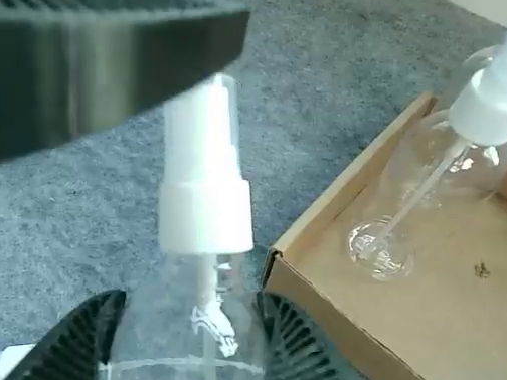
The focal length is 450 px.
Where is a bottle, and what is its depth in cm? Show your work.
Pixel: (448, 163)
Opposite edges: (413, 127), (482, 198)
Apparent span = sqrt((482 - 413)^2 + (198 - 127)^2) = 99 px
True span ≈ 3.9 cm
Distance = focal length * true span / apparent span = 450 * 3.9 / 99 = 17.7 cm
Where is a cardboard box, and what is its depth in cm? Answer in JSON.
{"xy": [428, 334], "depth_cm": 22.4}
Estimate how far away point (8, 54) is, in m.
0.06
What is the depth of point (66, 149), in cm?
27.8
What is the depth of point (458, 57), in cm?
34.8
